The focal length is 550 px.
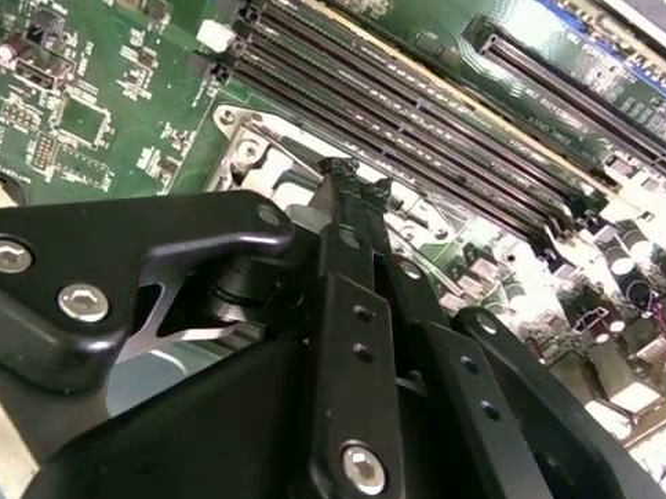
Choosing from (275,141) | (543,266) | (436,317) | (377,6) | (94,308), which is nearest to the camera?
(94,308)

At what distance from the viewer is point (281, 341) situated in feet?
0.292

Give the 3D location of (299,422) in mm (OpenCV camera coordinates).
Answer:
(-4, 22, 70)

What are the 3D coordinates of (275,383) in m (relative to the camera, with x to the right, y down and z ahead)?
(-0.008, 0.019, 0.079)

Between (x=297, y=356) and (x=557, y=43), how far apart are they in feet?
0.471

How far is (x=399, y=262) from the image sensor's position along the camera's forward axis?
127 mm

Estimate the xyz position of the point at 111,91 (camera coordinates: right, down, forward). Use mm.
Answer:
(-78, -56, 187)

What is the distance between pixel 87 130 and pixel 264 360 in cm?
15.1

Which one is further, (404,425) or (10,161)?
(10,161)

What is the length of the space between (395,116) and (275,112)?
0.137 ft

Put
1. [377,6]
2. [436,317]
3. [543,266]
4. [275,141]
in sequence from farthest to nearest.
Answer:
[543,266], [275,141], [377,6], [436,317]

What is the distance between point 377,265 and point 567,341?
16.3cm

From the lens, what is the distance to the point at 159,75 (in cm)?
18.3

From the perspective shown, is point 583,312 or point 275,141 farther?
point 583,312

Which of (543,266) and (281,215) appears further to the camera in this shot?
(543,266)

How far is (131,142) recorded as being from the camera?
19.8cm

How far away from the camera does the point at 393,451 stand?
68 mm

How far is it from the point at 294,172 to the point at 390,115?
4.0 cm

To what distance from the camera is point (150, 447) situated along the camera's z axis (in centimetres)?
6.1

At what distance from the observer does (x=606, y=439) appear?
3.89 inches

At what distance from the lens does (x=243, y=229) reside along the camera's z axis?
4.11 inches

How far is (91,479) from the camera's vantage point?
0.054 meters

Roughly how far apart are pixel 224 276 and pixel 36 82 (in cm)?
11.7
